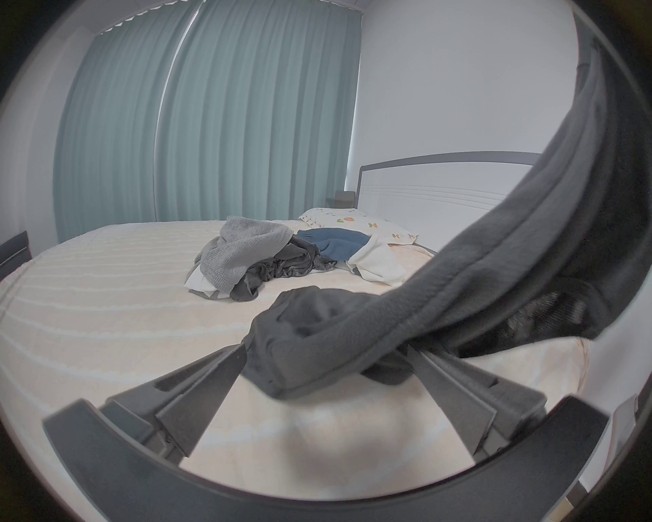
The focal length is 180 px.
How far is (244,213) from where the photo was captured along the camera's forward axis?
4.572 ft

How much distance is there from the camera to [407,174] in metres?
0.815

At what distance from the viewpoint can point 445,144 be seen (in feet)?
1.932

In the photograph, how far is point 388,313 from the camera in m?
0.083

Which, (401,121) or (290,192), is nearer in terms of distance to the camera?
(401,121)

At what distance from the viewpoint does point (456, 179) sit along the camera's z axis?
56.3cm

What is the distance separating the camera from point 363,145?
4.070 feet

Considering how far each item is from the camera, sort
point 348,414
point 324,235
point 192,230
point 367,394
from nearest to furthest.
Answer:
point 348,414 < point 367,394 < point 324,235 < point 192,230

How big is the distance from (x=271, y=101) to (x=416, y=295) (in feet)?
5.704

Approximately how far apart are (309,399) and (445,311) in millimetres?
162

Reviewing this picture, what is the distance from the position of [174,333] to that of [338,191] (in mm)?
1631

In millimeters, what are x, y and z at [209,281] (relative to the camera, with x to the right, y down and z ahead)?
(-198, 35, 267)

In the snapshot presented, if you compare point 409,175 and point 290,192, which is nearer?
point 409,175

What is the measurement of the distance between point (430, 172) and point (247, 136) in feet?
4.411

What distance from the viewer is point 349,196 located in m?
1.399

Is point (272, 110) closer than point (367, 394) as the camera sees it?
No

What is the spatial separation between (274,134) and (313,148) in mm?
356

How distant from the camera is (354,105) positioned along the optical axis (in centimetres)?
129.3

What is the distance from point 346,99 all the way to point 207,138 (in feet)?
4.145

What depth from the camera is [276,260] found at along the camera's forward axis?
39.5cm

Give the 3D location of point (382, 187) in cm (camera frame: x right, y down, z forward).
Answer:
(35.4, -45.6, 101.9)

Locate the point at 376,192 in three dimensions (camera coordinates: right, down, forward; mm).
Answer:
(330, -438, 1076)

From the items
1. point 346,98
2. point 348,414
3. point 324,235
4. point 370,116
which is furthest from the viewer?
point 346,98
